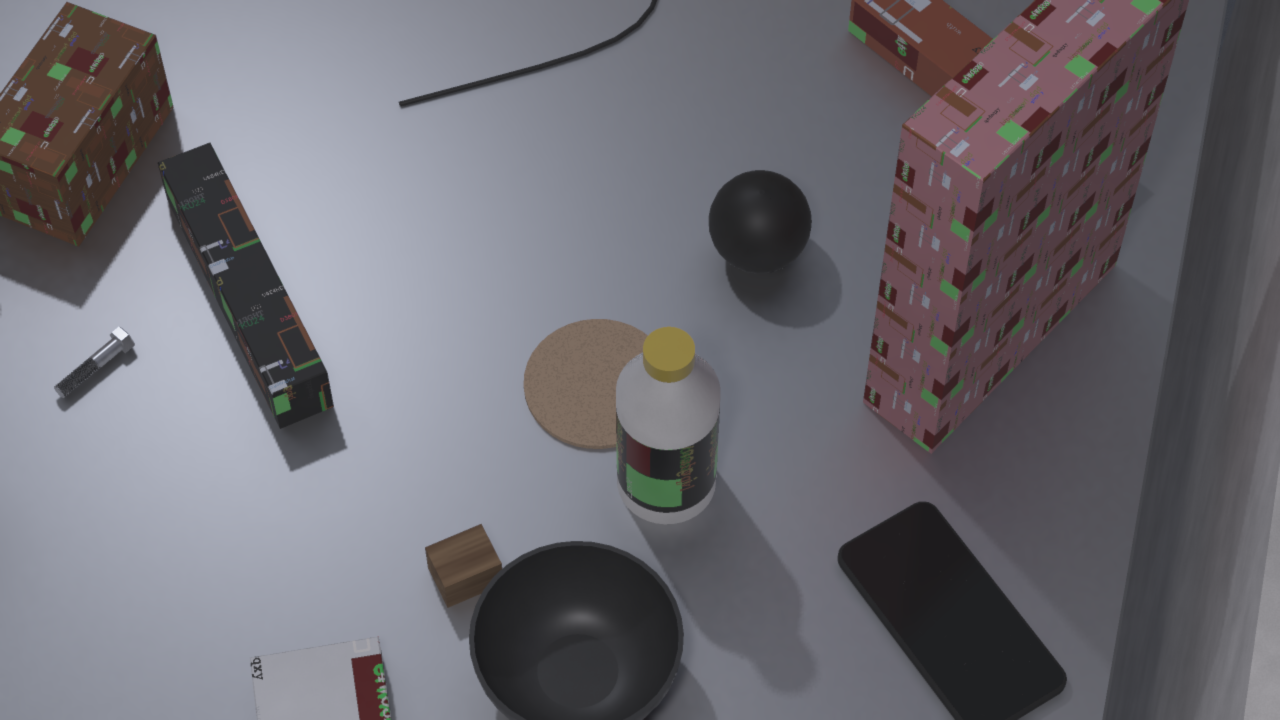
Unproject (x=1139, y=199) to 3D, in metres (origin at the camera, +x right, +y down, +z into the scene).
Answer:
(0.332, -0.107, 1.771)

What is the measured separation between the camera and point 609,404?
5.520 feet

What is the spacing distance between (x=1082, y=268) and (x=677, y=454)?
30.3 cm

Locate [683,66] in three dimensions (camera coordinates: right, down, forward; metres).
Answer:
(0.030, -0.201, 1.829)

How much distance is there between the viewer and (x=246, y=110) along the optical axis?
5.933 feet

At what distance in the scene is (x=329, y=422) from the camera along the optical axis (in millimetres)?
1680

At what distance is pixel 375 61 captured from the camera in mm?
1831

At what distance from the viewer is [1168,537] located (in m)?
1.986

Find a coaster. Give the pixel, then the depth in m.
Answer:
[580,380], 1.692 m

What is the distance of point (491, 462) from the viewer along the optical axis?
1665mm

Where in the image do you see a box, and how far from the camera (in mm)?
(78, 121), 1704 mm

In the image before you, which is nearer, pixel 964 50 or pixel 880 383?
pixel 880 383

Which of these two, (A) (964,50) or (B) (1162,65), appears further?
(A) (964,50)

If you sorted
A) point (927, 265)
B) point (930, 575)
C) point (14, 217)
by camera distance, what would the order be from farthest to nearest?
point (14, 217) > point (930, 575) > point (927, 265)

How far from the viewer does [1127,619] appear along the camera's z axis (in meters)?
2.223

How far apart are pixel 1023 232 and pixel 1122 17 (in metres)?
0.138

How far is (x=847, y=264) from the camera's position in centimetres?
174.3

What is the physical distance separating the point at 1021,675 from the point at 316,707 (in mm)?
416

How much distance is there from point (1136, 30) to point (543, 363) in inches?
17.54
